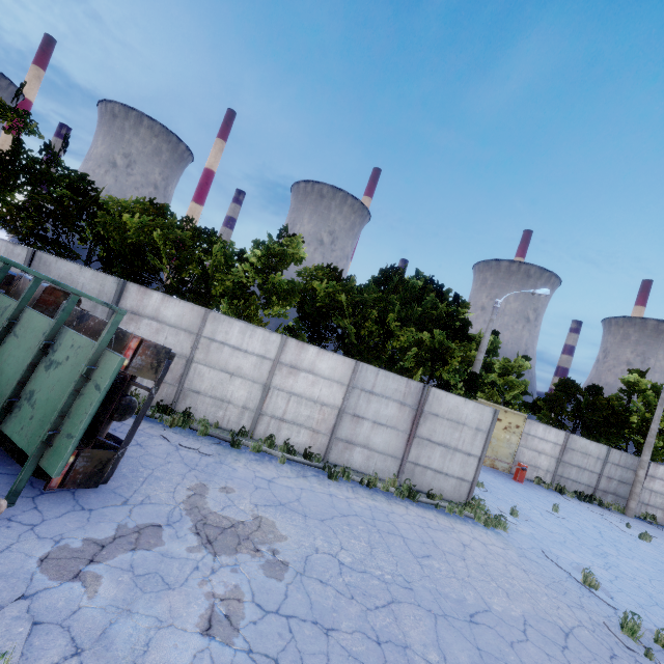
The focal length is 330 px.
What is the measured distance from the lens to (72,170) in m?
16.8

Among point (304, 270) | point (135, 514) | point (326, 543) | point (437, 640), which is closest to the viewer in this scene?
point (437, 640)

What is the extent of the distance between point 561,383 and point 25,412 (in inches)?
1228

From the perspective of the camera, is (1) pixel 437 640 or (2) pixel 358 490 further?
(2) pixel 358 490

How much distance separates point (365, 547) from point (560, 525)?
459 inches

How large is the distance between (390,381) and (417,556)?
18.6ft

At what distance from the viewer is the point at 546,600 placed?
25.2 ft

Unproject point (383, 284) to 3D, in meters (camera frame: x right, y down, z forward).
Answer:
(2.95, -2.71, 19.08)

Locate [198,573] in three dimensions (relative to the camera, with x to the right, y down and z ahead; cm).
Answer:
(-202, 365, 503)

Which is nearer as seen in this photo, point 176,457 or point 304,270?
point 176,457

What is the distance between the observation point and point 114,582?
440 cm

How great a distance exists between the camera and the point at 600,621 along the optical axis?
7.57 metres

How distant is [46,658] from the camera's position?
333 centimetres

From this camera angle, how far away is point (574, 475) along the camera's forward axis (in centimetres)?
2164

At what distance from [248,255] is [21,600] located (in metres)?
11.2

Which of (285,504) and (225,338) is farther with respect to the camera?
(225,338)

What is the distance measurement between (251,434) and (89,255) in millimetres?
14509

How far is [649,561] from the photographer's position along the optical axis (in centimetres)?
1327

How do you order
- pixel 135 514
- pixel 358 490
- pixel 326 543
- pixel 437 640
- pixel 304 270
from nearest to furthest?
1. pixel 437 640
2. pixel 135 514
3. pixel 326 543
4. pixel 358 490
5. pixel 304 270

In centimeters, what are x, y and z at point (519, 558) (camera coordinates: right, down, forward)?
(530, 642, 940)

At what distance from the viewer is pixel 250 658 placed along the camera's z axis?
159 inches

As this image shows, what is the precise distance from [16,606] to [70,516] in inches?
68.5

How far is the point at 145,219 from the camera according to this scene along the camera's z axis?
13.2 m
